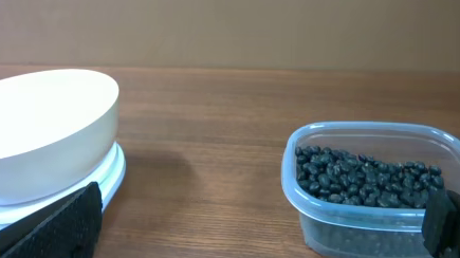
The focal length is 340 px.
Operator: With 500 millimetres more along my pointing direction, would I still be short of the bowl seen at (25, 129)?
Robot: nope
Operator: Which direction and how far sideways to align the fingertips with the bowl seen at (25, 129)?
Robot: 271 millimetres to the left
